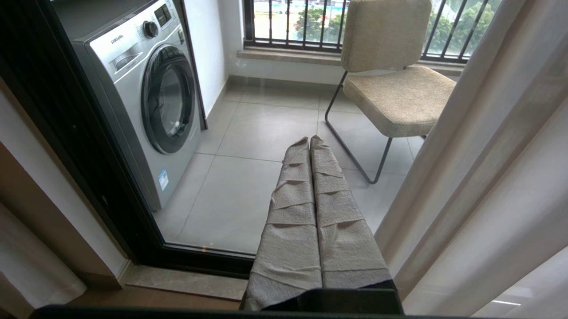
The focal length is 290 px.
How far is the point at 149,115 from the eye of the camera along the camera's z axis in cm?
107.8

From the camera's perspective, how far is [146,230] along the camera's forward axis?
1.066m

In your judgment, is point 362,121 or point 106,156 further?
point 362,121

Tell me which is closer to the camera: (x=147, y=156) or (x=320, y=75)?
(x=147, y=156)

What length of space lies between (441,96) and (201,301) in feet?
4.804

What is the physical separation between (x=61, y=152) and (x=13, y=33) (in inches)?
11.75

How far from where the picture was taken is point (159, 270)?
1139mm

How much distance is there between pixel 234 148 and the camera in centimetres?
168.8

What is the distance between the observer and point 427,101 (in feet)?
4.660

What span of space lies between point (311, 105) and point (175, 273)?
135.8 centimetres

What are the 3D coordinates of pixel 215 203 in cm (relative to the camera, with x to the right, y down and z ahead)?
(-35.1, 19.6, 142.3)

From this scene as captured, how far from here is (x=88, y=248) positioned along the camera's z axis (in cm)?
93.9

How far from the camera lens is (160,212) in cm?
137.6

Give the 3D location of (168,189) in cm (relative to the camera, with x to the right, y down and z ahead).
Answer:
(-56.4, 12.0, 136.5)

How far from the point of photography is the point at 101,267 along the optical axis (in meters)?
1.029

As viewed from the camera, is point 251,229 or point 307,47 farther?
point 307,47

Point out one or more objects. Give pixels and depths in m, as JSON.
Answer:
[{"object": "silver washing machine", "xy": [146, 97], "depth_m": 1.047}]

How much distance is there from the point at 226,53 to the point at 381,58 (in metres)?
1.031
